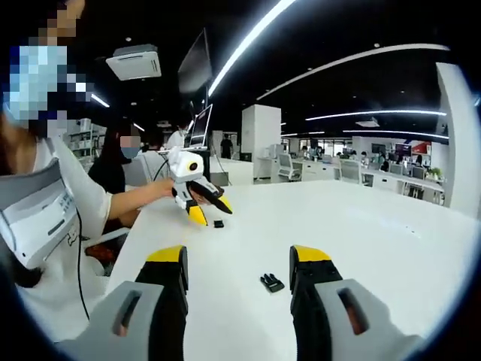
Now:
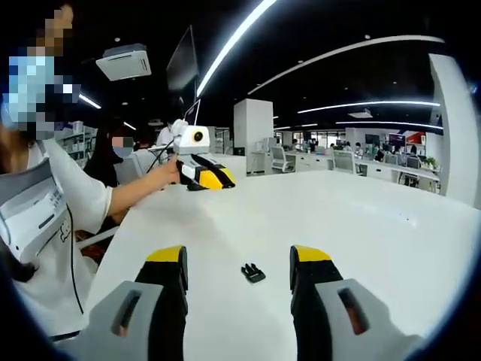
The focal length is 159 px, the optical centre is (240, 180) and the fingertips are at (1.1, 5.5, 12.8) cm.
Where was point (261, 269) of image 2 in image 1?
[279, 279]
